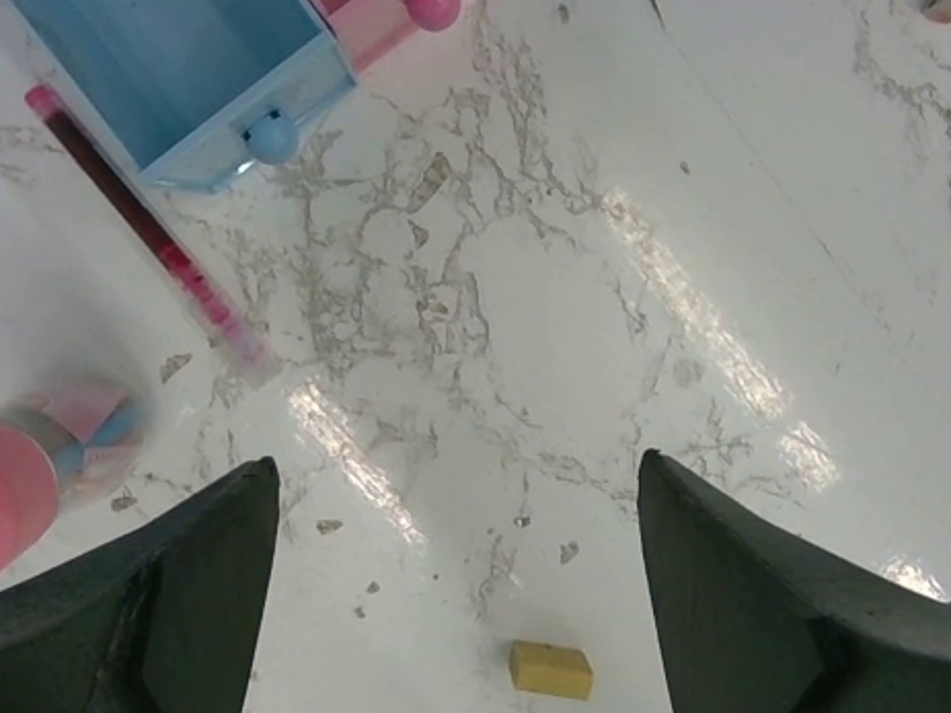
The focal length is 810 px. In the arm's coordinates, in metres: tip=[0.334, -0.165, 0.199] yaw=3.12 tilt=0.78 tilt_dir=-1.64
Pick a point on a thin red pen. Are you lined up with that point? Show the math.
Thin red pen: at (253, 358)
Going straight down, the gripper lands at: (436, 372)
Error right in the image ≈ -0.073 m
Error up in the image ≈ 0.007 m
Image right, in the arm's axes = (cos(yaw), sin(yaw)) = (cos(3.12), sin(3.12)) = (-1.000, 0.022)
Image up, in the arm's axes = (-sin(yaw), cos(yaw)) = (-0.022, -1.000)
Move = error right × image right + error up × image up = -0.073 × (-1.000, 0.022) + 0.007 × (-0.022, -1.000) = (0.073, -0.009) m
Target = tip + move = (0.334, -0.165) + (0.073, -0.009) = (0.407, -0.174) m
Distance to move = √(0.073² + (-0.009)²) = 0.074 m
Lined up (within 0.02 m)? 0.074 ≥ 0.02, so no
